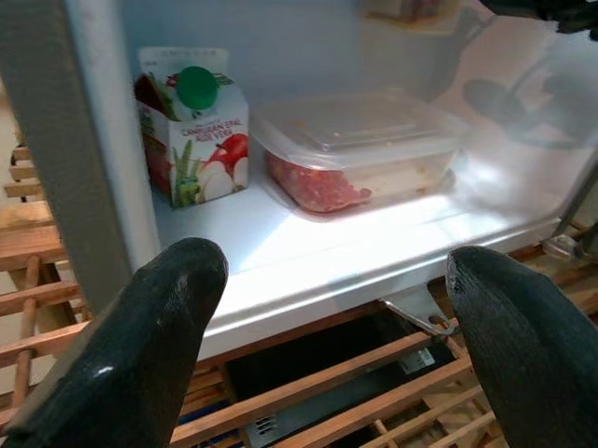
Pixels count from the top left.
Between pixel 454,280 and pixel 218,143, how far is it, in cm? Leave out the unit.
21

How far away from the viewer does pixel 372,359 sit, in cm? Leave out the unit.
25

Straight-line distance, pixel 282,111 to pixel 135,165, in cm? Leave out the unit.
20

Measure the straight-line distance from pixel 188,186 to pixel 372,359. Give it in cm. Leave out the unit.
18

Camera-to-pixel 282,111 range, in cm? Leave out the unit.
32

